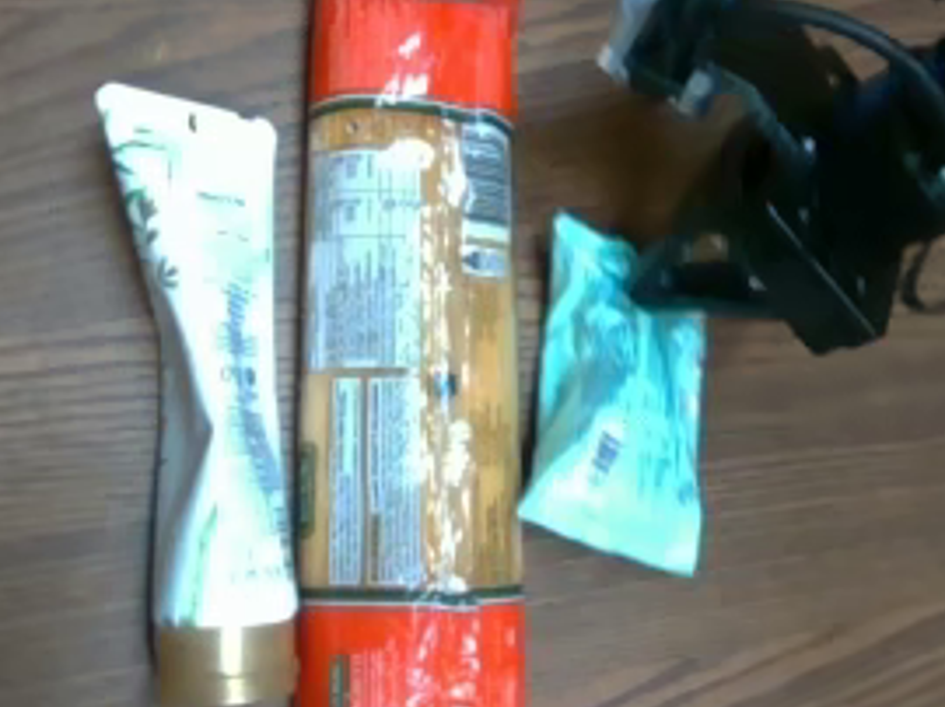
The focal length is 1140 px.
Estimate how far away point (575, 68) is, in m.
0.486
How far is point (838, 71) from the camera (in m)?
0.383
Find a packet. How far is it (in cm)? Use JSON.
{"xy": [624, 355], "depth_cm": 44.6}
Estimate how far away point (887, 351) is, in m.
0.515
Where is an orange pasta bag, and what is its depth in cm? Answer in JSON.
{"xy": [407, 474], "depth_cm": 40.5}
